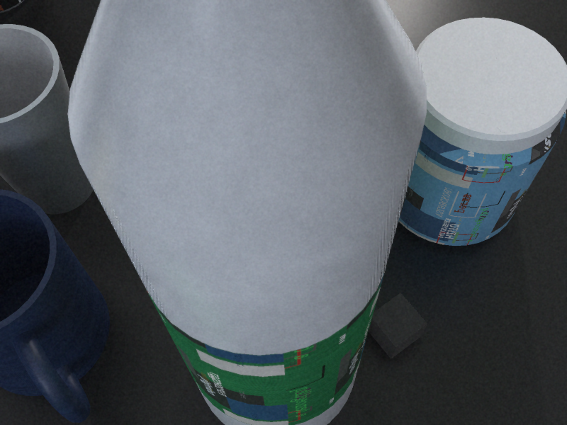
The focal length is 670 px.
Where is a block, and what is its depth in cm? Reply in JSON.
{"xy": [396, 325], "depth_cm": 35.4}
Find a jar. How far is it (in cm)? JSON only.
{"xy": [482, 127], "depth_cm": 30.6}
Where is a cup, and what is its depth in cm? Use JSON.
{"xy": [38, 126], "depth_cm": 33.6}
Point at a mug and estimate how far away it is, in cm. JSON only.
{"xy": [48, 312], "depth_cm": 30.1}
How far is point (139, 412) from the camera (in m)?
0.357
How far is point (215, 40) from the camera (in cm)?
11.9
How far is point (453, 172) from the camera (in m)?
0.329
